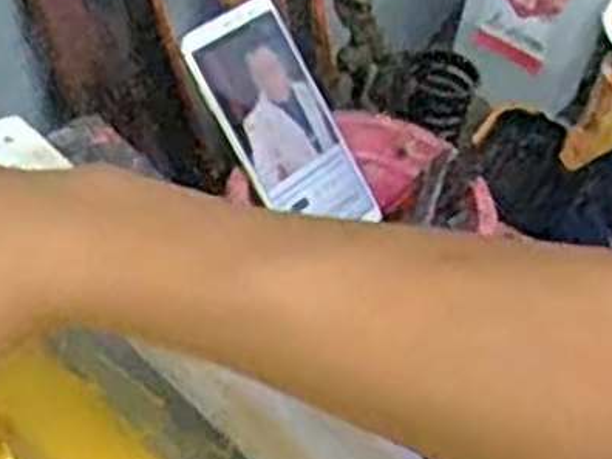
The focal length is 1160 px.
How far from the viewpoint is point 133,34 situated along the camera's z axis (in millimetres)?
706

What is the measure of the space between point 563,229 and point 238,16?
301 millimetres

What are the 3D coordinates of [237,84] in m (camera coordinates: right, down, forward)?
(-0.040, -0.085, 0.672)

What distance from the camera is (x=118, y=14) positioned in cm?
69.3

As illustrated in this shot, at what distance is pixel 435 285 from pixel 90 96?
1.409ft

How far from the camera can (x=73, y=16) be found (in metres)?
0.67

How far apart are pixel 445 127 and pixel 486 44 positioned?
0.10 metres

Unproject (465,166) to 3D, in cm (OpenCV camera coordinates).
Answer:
(9.3, -3.7, 67.9)

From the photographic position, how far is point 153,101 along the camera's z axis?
72.2cm

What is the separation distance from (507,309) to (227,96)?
0.40 m

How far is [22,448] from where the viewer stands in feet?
1.59

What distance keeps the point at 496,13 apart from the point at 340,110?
0.20 m

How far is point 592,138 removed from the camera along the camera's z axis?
2.911 feet

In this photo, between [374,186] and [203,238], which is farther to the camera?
[374,186]

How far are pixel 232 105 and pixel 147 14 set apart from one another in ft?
0.32

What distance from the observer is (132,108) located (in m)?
0.70

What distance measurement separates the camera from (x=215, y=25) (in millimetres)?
672

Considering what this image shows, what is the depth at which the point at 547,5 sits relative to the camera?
871 mm

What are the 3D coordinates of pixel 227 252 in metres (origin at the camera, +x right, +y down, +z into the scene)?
(-0.022, 0.007, 0.329)
